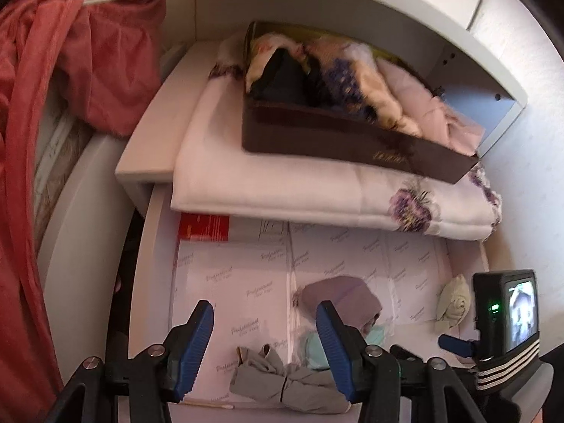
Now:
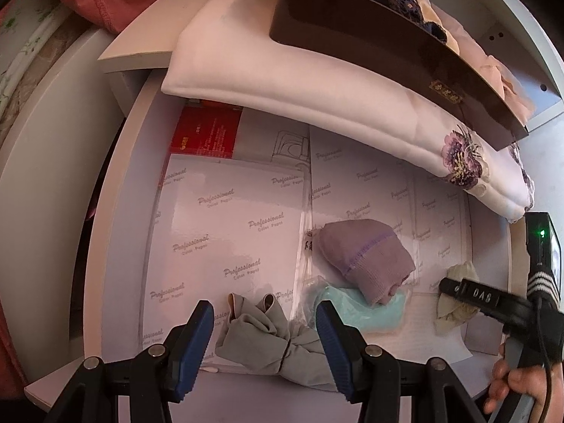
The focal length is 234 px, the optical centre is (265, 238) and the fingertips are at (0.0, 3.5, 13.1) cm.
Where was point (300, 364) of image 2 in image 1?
[297, 394]
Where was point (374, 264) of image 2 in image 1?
[347, 310]
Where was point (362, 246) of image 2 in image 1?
[336, 298]
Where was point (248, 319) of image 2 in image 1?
[252, 362]
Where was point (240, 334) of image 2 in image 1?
[247, 374]
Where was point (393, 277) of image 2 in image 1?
[364, 318]
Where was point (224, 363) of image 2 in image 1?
[238, 400]
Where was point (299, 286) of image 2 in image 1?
[291, 336]
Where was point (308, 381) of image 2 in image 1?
[306, 407]
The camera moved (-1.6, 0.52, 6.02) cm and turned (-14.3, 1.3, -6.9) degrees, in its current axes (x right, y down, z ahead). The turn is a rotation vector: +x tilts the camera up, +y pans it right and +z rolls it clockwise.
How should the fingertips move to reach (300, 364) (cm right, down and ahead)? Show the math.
Same point in image 1: (297, 394)
Lens distortion: too large to triangulate
Depth ≈ 16.3 cm
Right of the camera ≈ 2.8 cm
Down from the camera ≈ 9.9 cm
Offset = (right, down, depth) - fingertips = (2.8, 9.9, 16.3) - (0.0, 3.5, 13.1) = (2.8, 6.4, 3.2) cm
If I closed now, would that point be between the fingertips? no
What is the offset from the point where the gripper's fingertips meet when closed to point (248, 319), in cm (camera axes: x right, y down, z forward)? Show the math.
Same point in image 1: (252, 362)
Lens distortion: too large to triangulate
Depth ≈ 16.3 cm
Right of the camera ≈ -1.2 cm
Down from the camera ≈ 5.9 cm
Offset = (right, down, depth) - fingertips = (-1.2, 5.9, 16.3) - (0.0, 3.5, 13.1) = (-1.2, 2.4, 3.2) cm
If I closed now, would that point be between the fingertips? no
